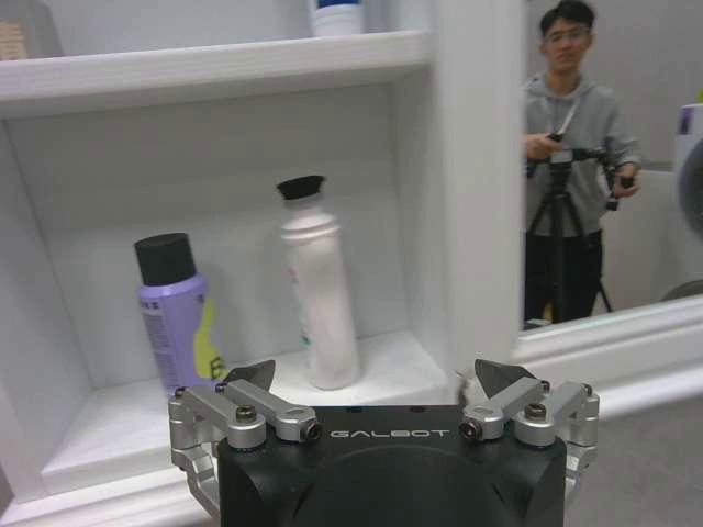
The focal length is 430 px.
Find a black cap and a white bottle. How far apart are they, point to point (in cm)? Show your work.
Black cap: at (165, 257), depth ≈ 26.1 cm
White bottle: at (311, 233), depth ≈ 26.9 cm
Gap in the image plane ≈ 8.9 cm
Depth gap = 26.9 − 26.1 = 0.8 cm
Straight-line distance = √(gap in the image plane² + depth gap²) = √(8.9² + 0.8²) = 8.9 cm
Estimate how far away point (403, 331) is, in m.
0.373
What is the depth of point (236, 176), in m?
0.309
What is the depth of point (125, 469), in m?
0.270
